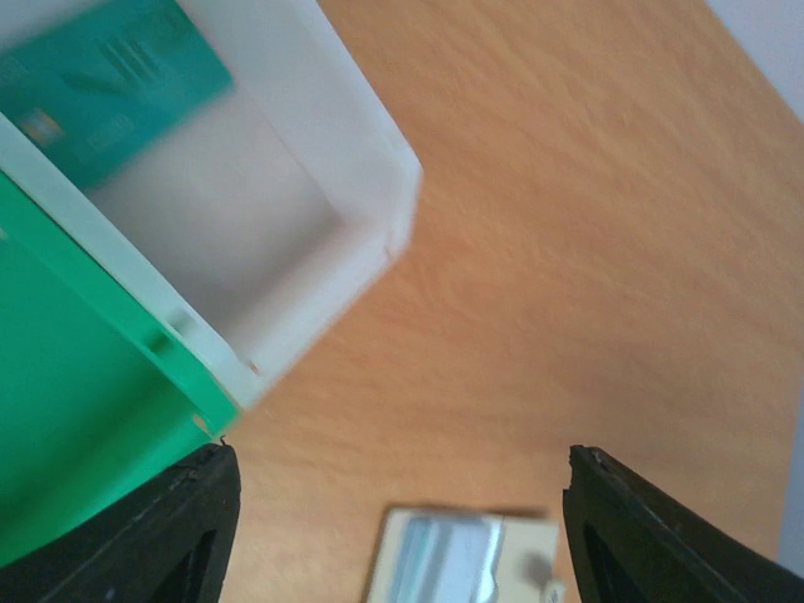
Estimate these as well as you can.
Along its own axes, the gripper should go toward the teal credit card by 13.1 cm to the left and 6.2 cm up.
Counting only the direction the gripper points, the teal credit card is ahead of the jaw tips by 14.9 cm.
